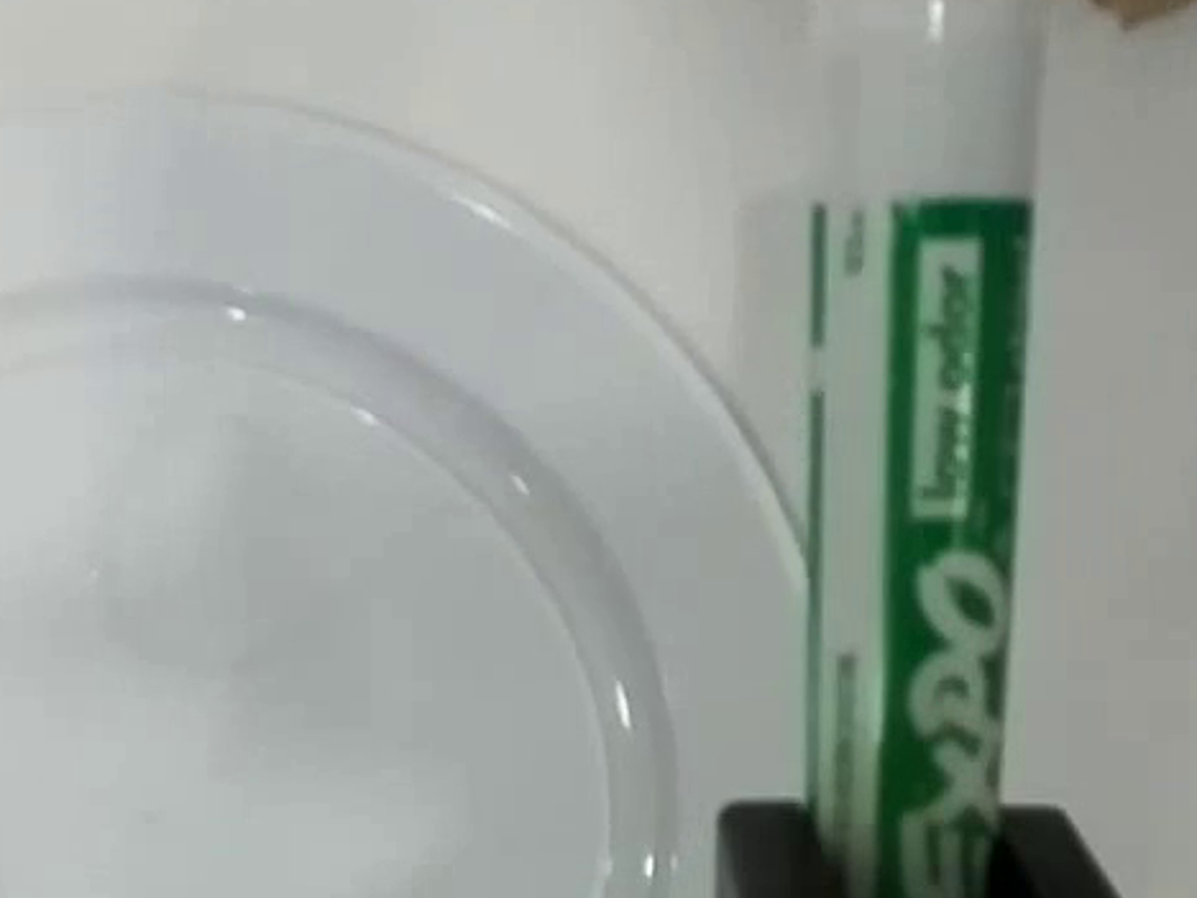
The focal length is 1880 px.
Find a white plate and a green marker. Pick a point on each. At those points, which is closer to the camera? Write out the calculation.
White plate: at (154, 584), depth ≈ 25.5 cm
Green marker: at (927, 34), depth ≈ 14.4 cm
Compare the depths: 14.4 < 25.5
Answer: green marker
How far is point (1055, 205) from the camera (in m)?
0.246
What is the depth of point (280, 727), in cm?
25.9
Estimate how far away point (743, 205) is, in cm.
24.5
